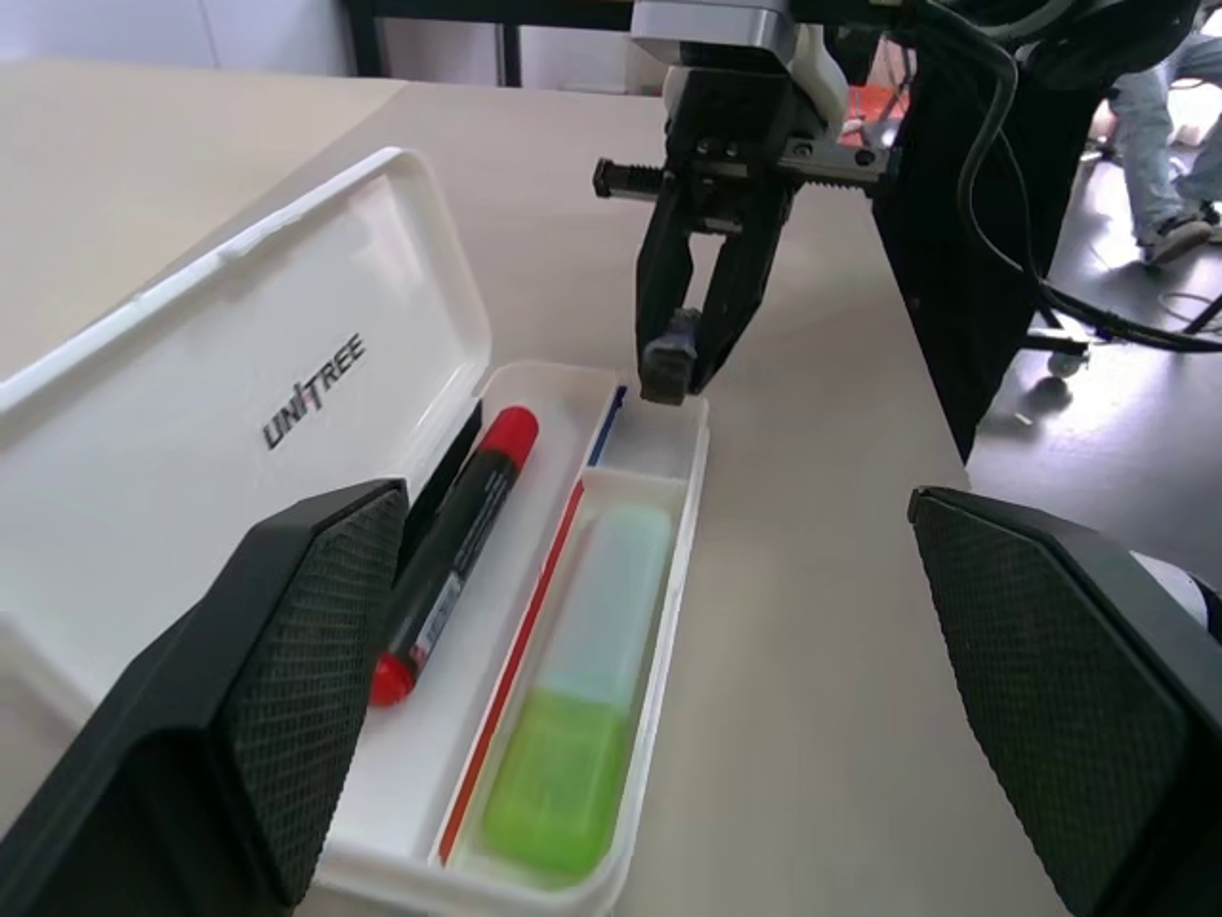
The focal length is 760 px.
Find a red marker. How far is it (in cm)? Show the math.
Pixel: (430, 583)
Opposite edges: (422, 543), (470, 567)
Size in pixels = √((470 - 422)² + (567 - 543)²) = 54 px
True size ≈ 1.6 cm
Depth = focal length · true size / size in pixels = 760 · 1.6 / 54 = 22.5 cm
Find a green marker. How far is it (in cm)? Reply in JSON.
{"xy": [554, 803], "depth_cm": 17.2}
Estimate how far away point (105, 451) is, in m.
0.144
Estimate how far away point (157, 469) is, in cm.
15.4
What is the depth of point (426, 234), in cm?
23.6
